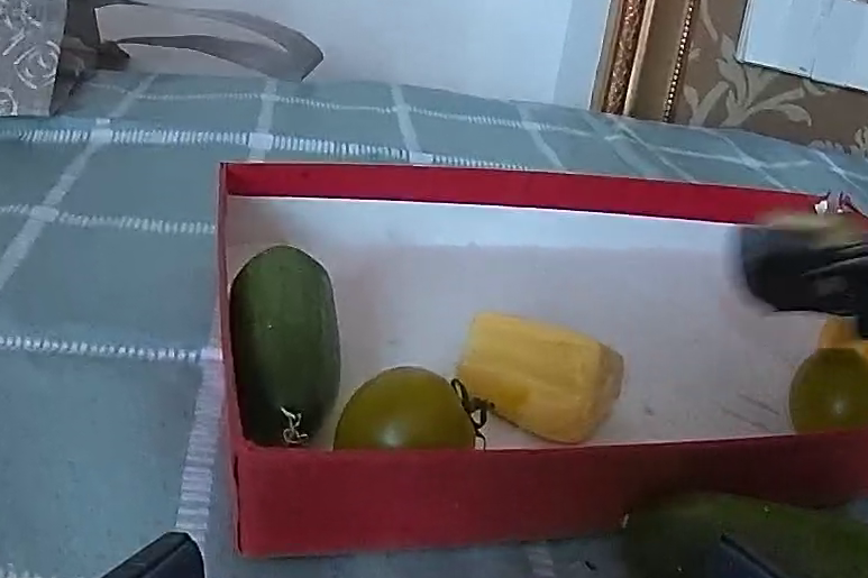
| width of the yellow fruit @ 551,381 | 3.2 centimeters |
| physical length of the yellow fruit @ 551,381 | 4.9 centimeters |
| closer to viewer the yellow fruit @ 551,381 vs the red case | the red case |
